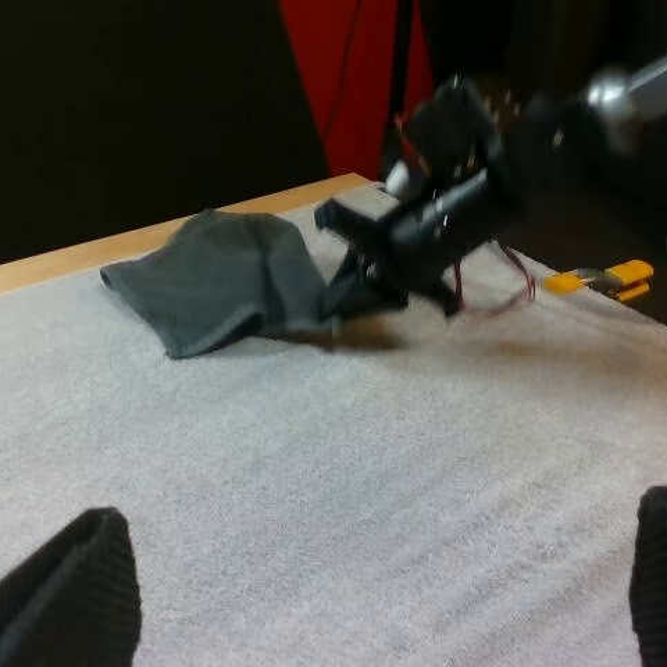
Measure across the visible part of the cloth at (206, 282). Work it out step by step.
Real span ≈ 16.8 cm
Endpoints: (123, 298), (311, 262)
Span in the image = √((311 - 123)² + (298 - 262)²) = 191 px
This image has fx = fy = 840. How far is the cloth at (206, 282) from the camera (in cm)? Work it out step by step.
Distance from the camera = focal length × real span / span in the image = 840 × 16.8 / 191 = 73.9 cm
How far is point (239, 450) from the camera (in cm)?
59.1
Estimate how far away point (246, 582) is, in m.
0.495
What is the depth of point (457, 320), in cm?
75.0
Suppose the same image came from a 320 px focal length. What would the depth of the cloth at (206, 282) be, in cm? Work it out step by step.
Distance from the camera = focal length × real span / span in the image = 320 × 16.8 / 191 = 28.1 cm
